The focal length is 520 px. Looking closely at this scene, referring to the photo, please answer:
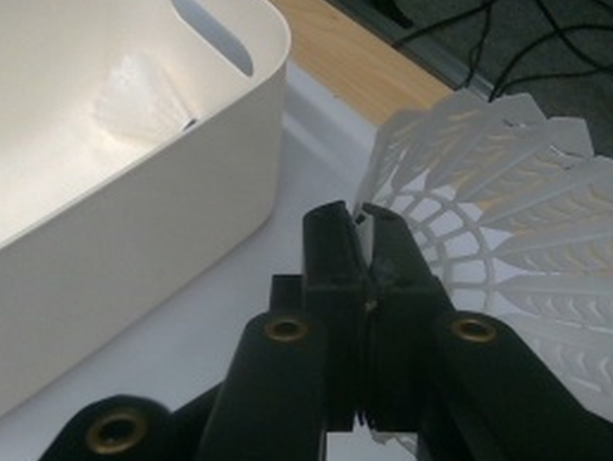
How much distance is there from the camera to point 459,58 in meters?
1.353

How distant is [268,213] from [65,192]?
0.142m

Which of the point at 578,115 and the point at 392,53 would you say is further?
the point at 578,115

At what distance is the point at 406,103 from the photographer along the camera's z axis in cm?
44.5

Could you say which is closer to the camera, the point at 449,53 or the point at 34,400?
the point at 34,400

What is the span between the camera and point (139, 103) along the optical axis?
13.60 inches

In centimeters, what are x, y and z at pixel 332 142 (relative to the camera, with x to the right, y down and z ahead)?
(2.0, -6.7, 39.3)

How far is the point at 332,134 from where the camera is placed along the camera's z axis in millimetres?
396

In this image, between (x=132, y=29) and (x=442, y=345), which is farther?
(x=132, y=29)

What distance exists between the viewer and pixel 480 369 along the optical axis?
0.213ft

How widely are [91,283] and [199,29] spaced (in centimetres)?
19.0

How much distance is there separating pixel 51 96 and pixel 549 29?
4.722ft

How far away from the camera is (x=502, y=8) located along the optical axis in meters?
1.462

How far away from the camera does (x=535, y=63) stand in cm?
135.5

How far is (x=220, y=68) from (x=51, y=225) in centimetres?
17.0

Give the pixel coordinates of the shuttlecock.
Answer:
(521, 230)

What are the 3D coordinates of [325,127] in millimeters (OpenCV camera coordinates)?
(15, -79, 398)

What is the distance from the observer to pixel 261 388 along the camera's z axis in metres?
0.062
